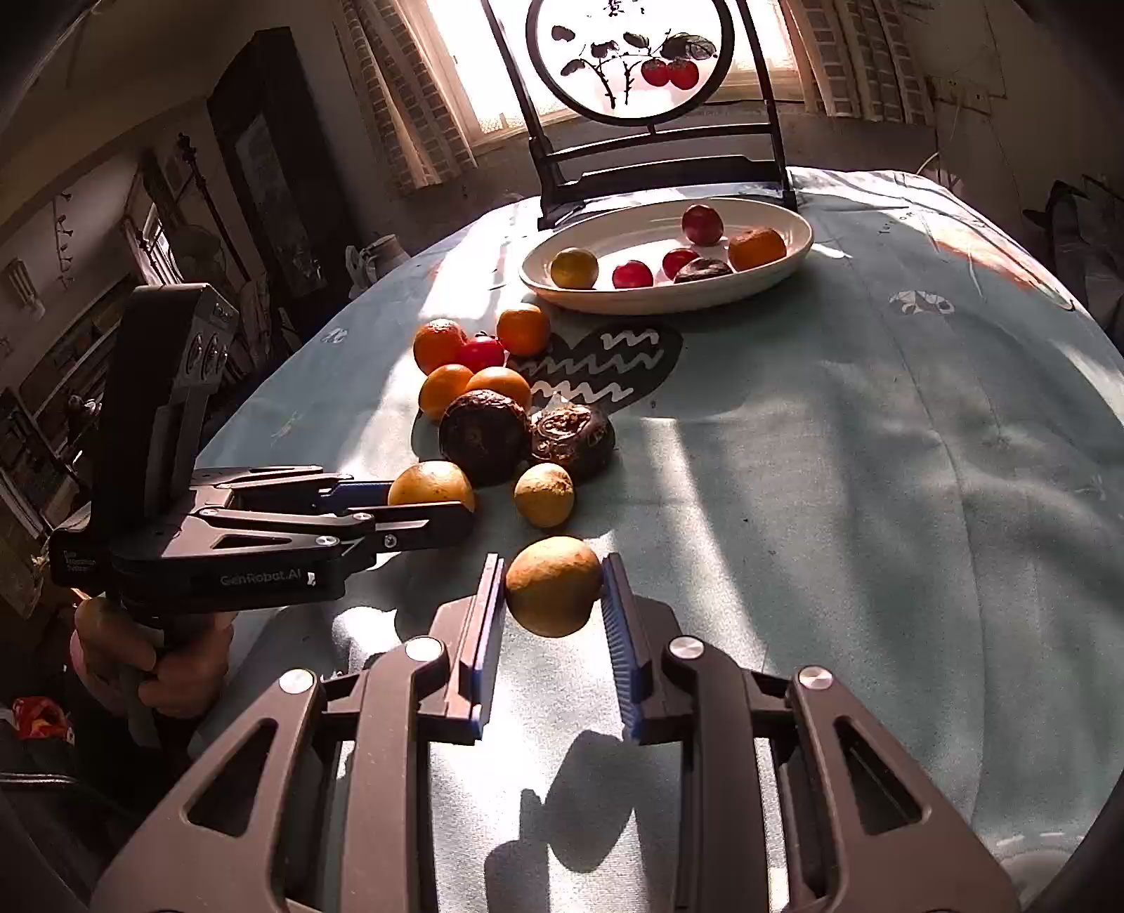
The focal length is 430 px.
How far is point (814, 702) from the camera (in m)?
0.056
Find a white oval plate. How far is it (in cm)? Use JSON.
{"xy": [641, 232], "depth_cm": 41.2}
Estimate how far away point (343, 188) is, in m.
1.360
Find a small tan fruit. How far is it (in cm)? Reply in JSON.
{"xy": [556, 575], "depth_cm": 10.8}
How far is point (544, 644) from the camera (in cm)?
14.6
